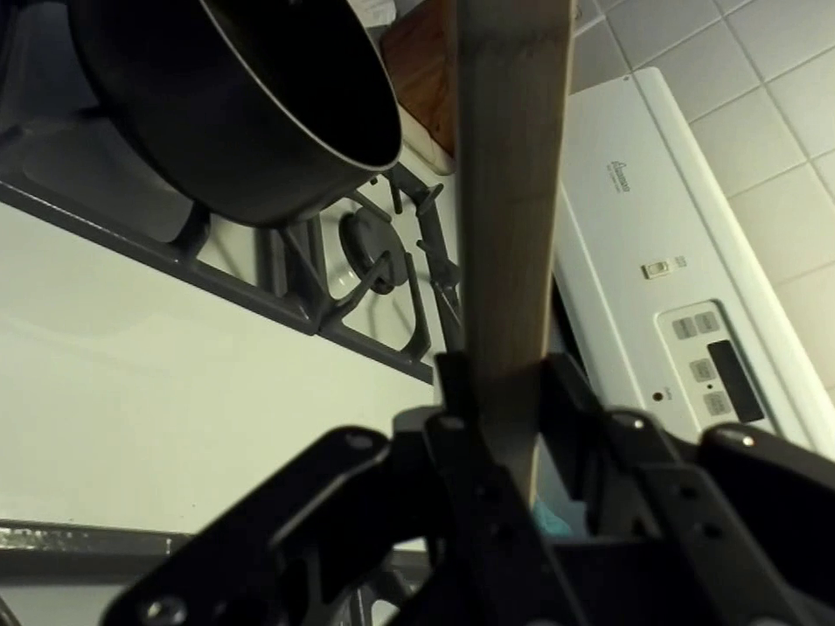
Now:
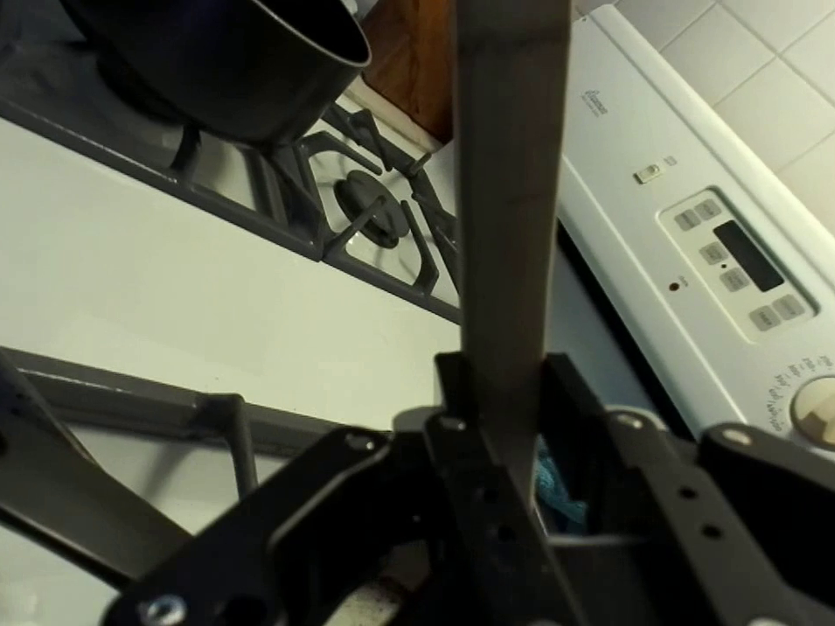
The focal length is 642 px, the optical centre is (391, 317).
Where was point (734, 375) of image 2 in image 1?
hidden
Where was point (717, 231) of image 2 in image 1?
[710, 347]
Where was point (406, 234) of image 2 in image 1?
[403, 285]
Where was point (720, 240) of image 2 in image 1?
[711, 358]
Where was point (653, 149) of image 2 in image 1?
[666, 244]
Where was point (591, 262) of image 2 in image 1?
[581, 346]
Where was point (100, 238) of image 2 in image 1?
[91, 344]
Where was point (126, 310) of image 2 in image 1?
[108, 434]
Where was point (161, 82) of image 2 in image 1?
[177, 168]
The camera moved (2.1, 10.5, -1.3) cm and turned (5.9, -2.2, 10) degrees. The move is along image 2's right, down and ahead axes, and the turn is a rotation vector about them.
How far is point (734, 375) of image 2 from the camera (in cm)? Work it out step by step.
Same point in image 1: hidden, so can't triangulate
Depth ≈ 48.9 cm
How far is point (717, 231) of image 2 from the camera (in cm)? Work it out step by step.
Same point in image 1: (710, 347)
Lens distortion: small
Without the rotation = (710, 347) rotated by (-5.9, 2.2, -10) degrees = (749, 355)
Shift in y = 355 - 231 = 124 px
Pixels from centre = 355 - 317 = 38 px
Depth = (focal length × move down - pixels from centre × move ahead) / shift = (642 × 10.5 - 38 × (-1.3)) / 124 = (6741 - (-49.4)) / 124 = 6790.4 / 124 = 54.8 cm
